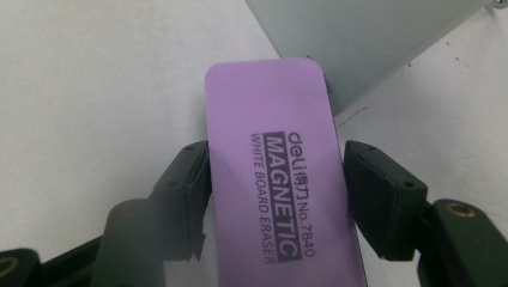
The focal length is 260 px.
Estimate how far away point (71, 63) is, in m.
0.132
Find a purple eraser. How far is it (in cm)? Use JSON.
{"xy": [288, 240], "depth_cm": 7.8}
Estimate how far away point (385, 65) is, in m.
0.098
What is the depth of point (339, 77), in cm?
11.5
